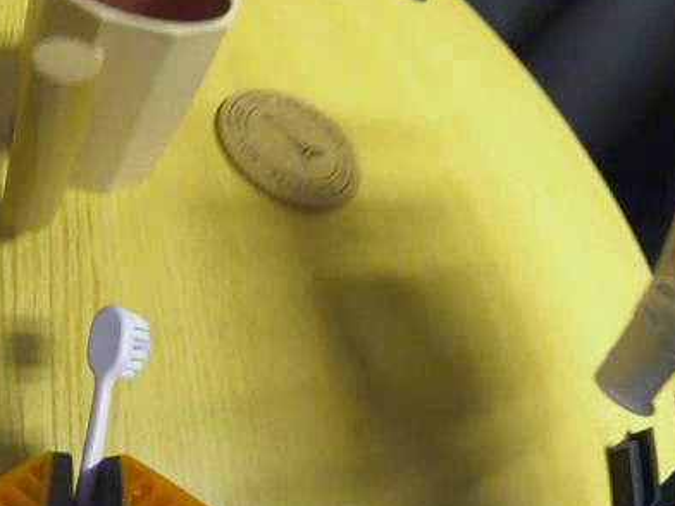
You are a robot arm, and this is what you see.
Determine whether the round coaster at column 288, row 148 is positioned at a distance of less than 100 mm from the camera.
(A) No (B) Yes
(A) No
I need the actual distance from the round coaster at column 288, row 148 to the beige cup at column 133, row 66, not the on-screen one.
(A) 252 mm (B) 147 mm
(B) 147 mm
Is it pixel column 57, row 393 or the white toothbrush at column 117, row 345 that's farther from the camera?
(A) the white toothbrush at column 117, row 345 (B) pixel column 57, row 393
(B) pixel column 57, row 393
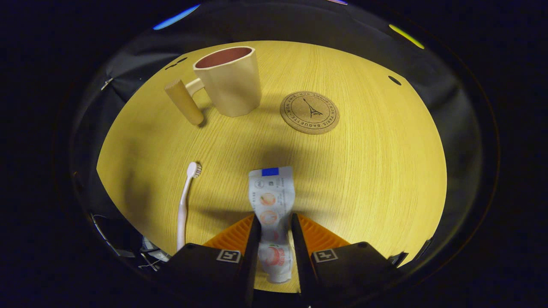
Determine whether the cup at column 229, row 81 is positioned at a distance of less than 200 mm from the camera.
(A) Yes (B) No
(A) Yes
I need the actual distance from the toothbrush at column 181, row 220 to the toothpaste at column 272, row 214, not the on-screen one.
(A) 117 mm (B) 194 mm
(A) 117 mm
Is it the toothpaste at column 272, row 214 or the desktop at column 376, row 171 that's farther from the camera?
(A) the toothpaste (B) the desktop
(B) the desktop
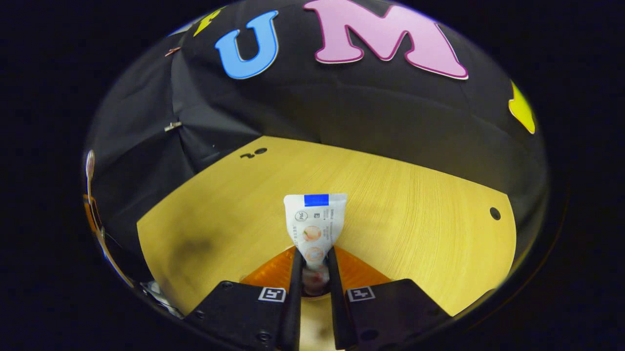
Determine whether the toothpaste tube at column 314, row 224 is positioned at a distance of less than 70 mm from the camera.
(A) Yes (B) No
(B) No
I need the actual distance from the table at column 415, row 219 to the toothpaste tube at column 314, row 224, not the on-screen one.
(A) 132 mm (B) 250 mm (C) 474 mm (D) 70 mm
(B) 250 mm
Is it the table at column 415, row 219 or pixel column 354, row 199 that's farther from the camera?
(A) pixel column 354, row 199 (B) the table at column 415, row 219
(A) pixel column 354, row 199
